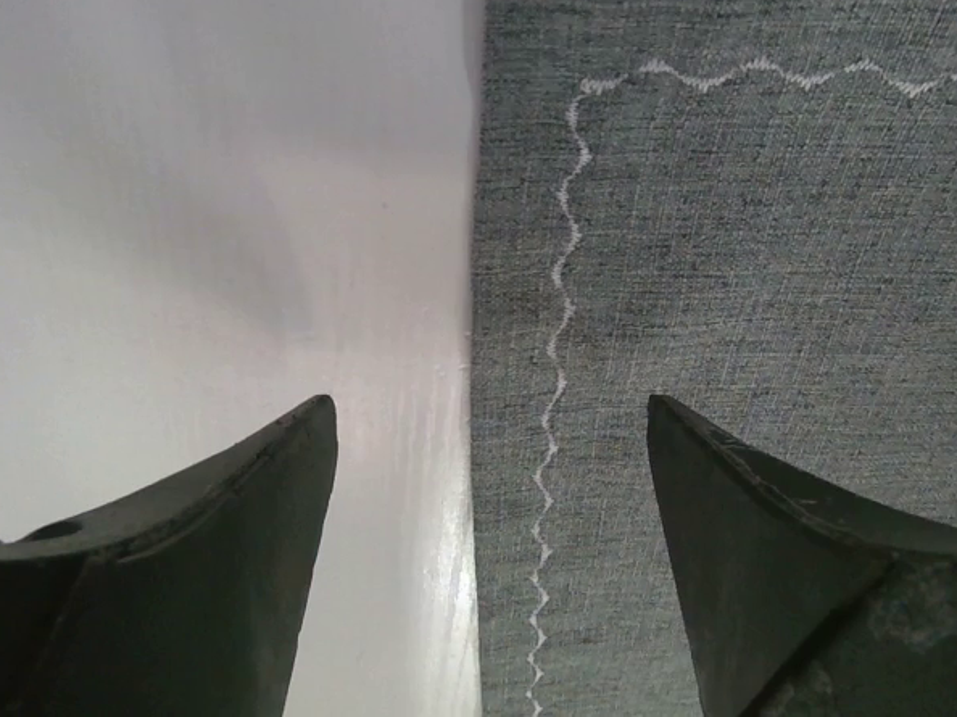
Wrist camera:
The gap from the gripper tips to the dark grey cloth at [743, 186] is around 7.7cm.
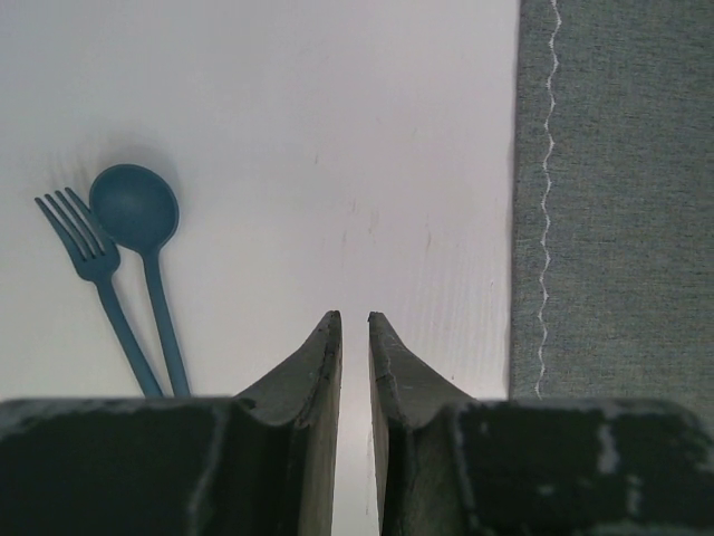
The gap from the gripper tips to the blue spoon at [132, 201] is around 14.0cm.
